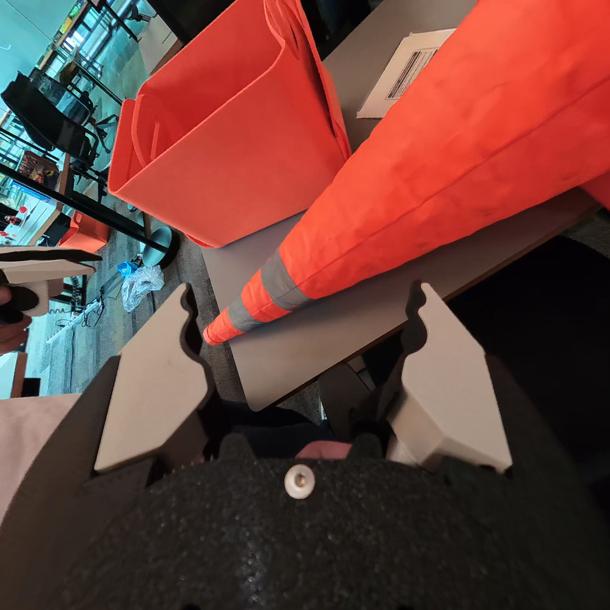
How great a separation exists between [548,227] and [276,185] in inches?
17.47

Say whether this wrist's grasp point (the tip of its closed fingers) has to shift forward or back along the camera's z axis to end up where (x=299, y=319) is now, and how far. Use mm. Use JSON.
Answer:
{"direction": "forward", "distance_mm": 366}

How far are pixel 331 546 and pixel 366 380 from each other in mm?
688

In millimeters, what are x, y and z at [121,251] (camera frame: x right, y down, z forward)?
(-1829, -535, 2555)

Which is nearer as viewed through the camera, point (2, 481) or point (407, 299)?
point (2, 481)

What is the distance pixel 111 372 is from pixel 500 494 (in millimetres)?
103

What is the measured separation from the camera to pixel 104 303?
7.914 ft

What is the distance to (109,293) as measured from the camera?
2414 mm

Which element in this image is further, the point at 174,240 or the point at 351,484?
the point at 174,240

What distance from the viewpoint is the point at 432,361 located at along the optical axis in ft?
0.265

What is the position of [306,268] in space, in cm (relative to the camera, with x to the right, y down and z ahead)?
(0.3, -5.5, 39.0)

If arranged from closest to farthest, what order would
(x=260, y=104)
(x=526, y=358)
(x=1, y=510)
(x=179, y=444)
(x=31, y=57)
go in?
(x=179, y=444)
(x=1, y=510)
(x=260, y=104)
(x=526, y=358)
(x=31, y=57)

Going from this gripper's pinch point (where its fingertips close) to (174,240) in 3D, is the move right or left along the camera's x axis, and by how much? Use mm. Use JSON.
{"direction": "left", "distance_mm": 1042}

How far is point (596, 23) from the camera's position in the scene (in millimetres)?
190

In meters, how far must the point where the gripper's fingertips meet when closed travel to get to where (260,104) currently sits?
0.346

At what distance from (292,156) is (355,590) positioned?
50.7 centimetres

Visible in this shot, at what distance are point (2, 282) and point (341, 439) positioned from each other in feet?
1.461

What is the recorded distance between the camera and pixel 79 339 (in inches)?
96.07

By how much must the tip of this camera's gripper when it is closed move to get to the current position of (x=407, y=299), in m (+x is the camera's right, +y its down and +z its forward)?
(0.172, 0.006, 0.277)

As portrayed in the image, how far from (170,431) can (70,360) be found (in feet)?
10.567

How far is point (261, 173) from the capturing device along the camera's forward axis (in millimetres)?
473

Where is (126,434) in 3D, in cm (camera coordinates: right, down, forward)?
(-4.3, 3.1, 6.1)

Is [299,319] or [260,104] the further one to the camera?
[299,319]

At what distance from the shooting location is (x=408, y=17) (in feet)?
2.008

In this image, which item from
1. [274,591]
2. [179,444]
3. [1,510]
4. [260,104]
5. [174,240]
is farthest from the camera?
[174,240]

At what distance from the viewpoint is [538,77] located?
21.2cm

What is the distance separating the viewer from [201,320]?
66.53 inches
